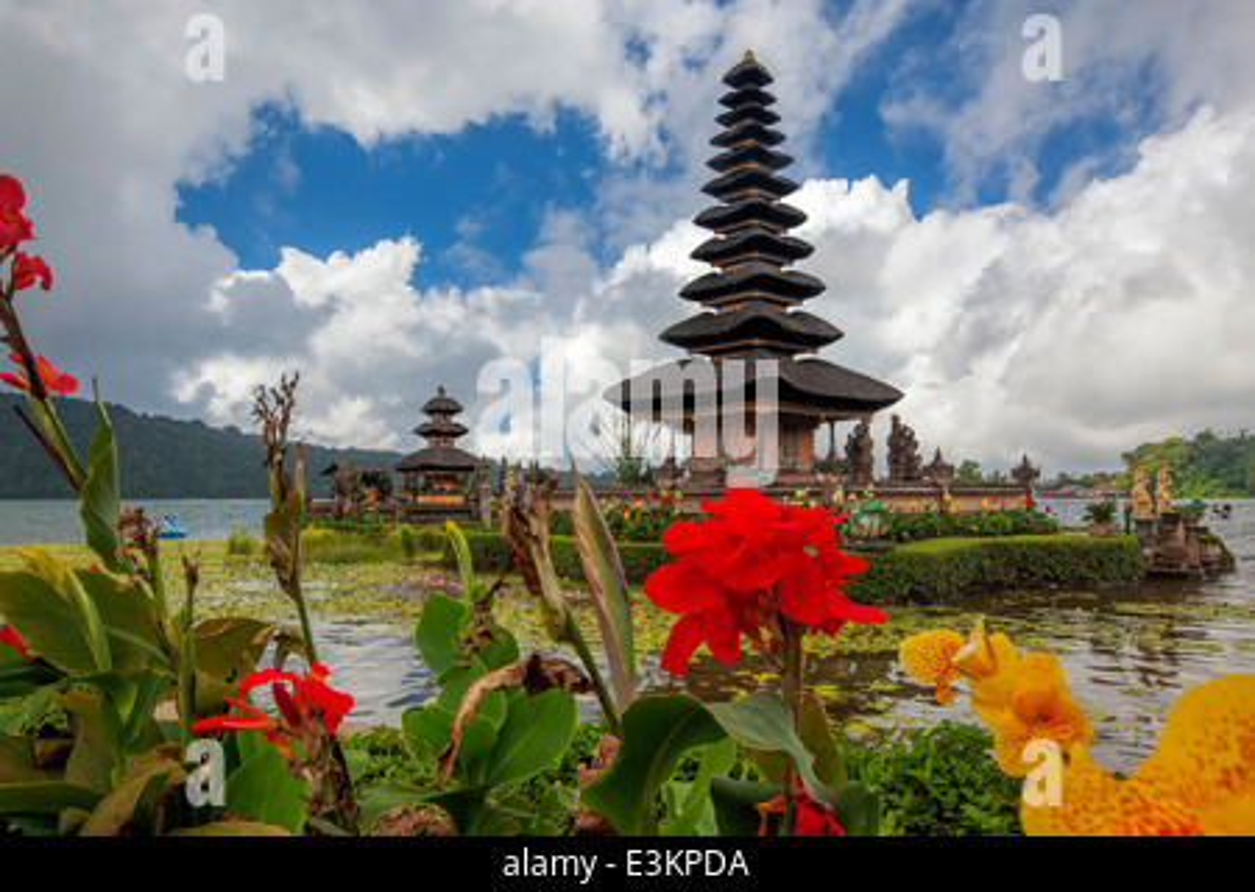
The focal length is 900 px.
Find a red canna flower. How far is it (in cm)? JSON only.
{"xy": [751, 575], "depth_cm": 49.1}
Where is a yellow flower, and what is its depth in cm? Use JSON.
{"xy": [1002, 689], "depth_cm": 48.8}
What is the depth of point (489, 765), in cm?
55.7
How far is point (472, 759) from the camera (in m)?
0.553
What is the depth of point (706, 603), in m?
0.502
